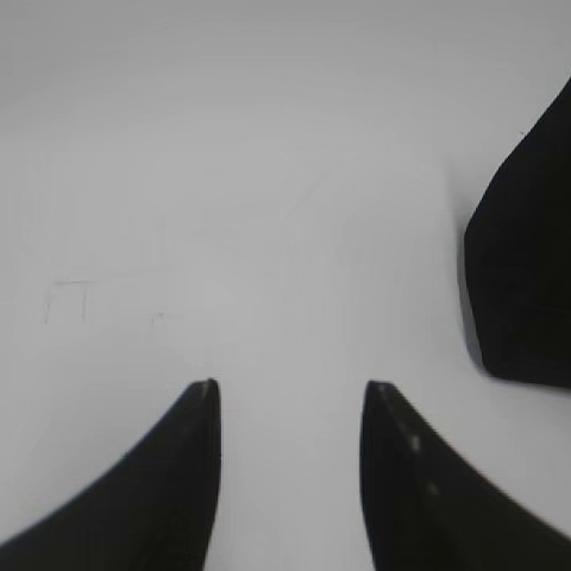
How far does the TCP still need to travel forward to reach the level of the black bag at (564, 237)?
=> 23.8 cm along the approach axis.
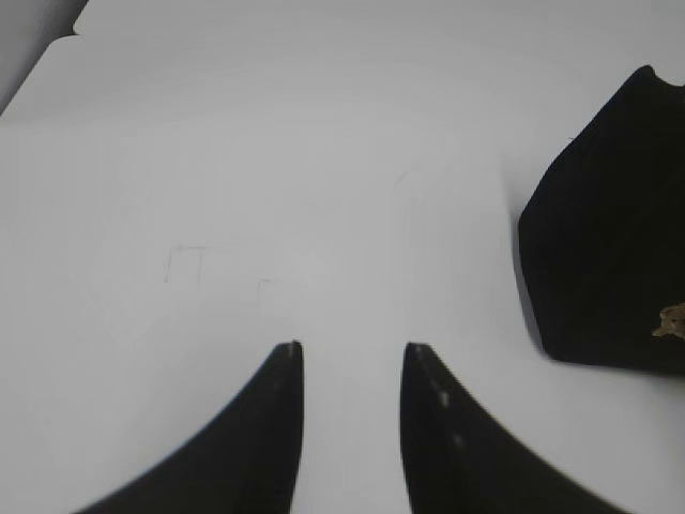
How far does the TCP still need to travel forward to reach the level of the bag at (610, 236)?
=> 23.5 cm along the approach axis.
